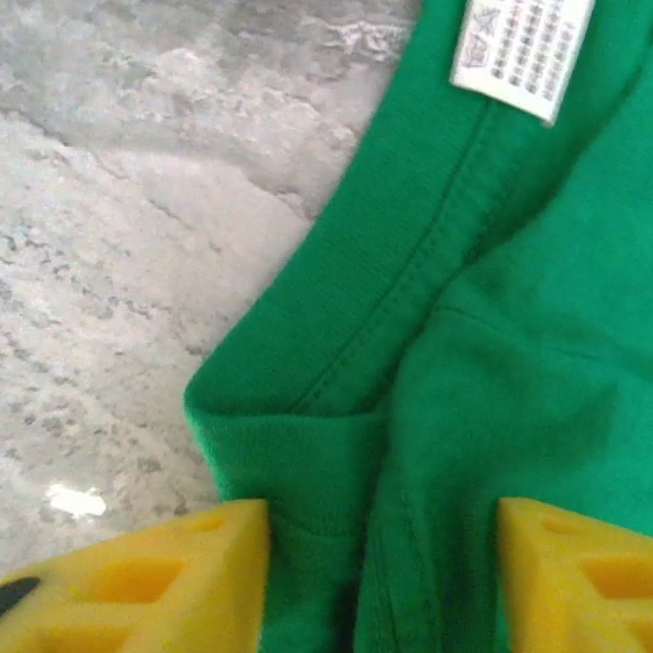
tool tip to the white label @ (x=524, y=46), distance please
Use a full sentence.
The white label @ (x=524, y=46) lies roughly 84 mm from the fingertips.
